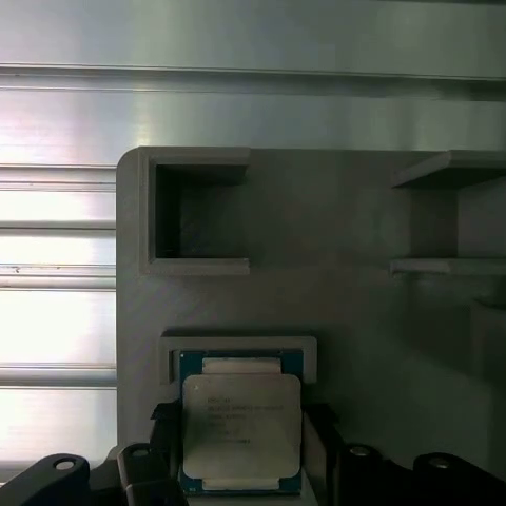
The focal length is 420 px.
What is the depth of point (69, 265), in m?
0.168
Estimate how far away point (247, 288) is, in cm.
16.2
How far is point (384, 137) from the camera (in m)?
0.168
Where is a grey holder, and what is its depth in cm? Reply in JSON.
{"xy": [483, 208], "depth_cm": 14.8}
